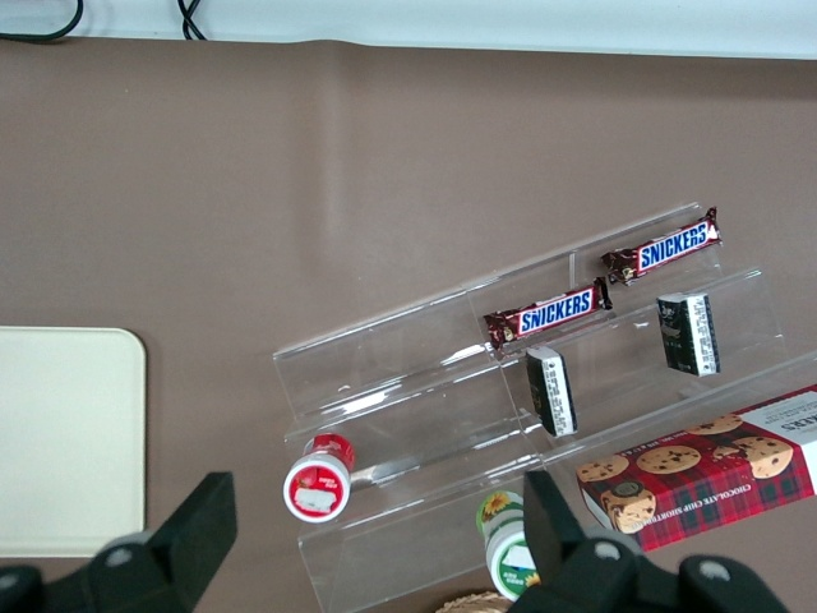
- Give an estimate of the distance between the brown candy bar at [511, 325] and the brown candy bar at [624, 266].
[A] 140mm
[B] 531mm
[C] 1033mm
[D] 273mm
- [A]
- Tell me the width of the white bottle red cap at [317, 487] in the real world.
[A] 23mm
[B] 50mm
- [B]
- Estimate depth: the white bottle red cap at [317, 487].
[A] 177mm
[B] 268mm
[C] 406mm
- [C]
